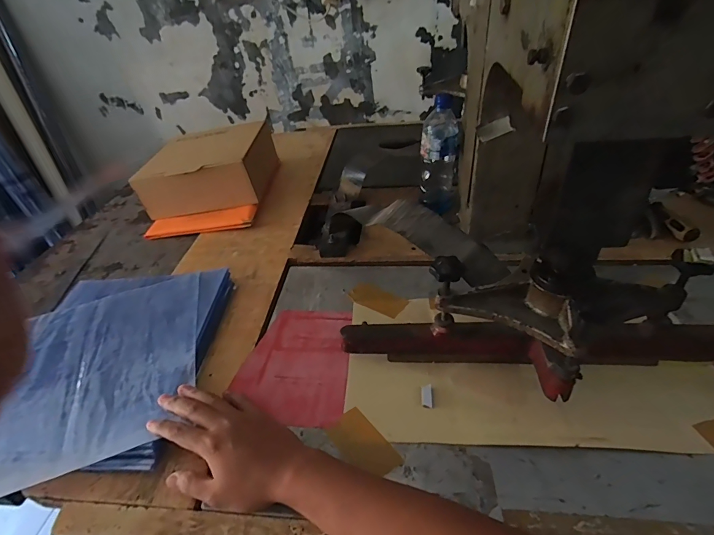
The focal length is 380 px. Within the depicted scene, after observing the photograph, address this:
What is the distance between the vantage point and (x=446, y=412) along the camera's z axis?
0.449 metres

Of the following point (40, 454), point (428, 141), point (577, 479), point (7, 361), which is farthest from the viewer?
point (428, 141)

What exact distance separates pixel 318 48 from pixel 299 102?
0.239 meters

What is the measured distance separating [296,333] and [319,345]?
4.5cm

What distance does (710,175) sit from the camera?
53.9 centimetres

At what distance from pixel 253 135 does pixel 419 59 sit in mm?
981

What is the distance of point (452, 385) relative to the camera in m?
0.475

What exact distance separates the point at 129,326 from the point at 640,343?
0.688 metres

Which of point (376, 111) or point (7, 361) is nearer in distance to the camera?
point (7, 361)

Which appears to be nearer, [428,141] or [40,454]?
[40,454]

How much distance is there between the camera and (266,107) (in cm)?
175.3

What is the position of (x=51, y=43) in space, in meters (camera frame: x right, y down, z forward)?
(-1.335, -0.982, 1.672)

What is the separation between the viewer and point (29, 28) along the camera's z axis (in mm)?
1650

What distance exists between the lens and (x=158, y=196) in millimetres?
821

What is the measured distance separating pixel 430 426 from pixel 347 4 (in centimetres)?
156.1

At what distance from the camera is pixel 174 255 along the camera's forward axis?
77.4 cm

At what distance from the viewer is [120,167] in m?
1.925

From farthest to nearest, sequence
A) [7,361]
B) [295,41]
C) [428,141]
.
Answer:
[295,41], [428,141], [7,361]

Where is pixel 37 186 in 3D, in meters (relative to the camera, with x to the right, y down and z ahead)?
(-1.416, -0.358, 1.694)

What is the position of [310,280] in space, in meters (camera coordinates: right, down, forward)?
(-0.080, 0.022, 0.664)

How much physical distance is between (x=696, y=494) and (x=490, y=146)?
1.549 feet

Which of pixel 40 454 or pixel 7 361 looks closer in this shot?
pixel 7 361

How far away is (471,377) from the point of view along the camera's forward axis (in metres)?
0.482
